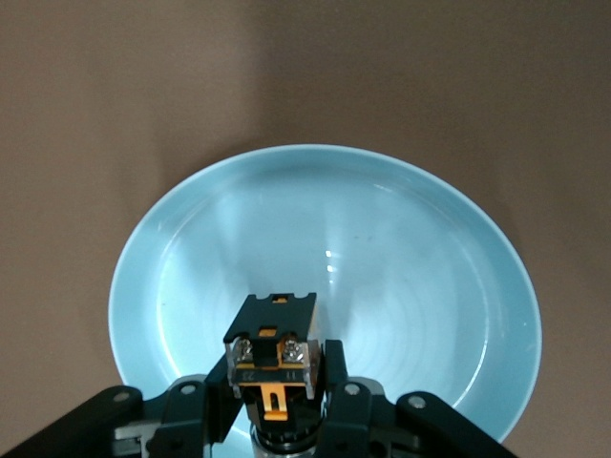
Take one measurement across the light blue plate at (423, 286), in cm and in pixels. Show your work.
Real size ≈ 16.7 cm
Opposite edges: (120, 257), (536, 307)
Apparent size = √((536 - 120)² + (307 - 257)²) = 419 px
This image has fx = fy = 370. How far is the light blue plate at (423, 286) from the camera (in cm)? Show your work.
Distance from the camera = focal length × real size / apparent size = 370 × 16.7 / 419 = 14.7 cm
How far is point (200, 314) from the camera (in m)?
0.174
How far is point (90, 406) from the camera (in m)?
0.108
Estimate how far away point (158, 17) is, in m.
0.139
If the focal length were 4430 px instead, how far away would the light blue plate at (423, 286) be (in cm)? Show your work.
Distance from the camera = focal length × real size / apparent size = 4430 × 16.7 / 419 = 176.6 cm
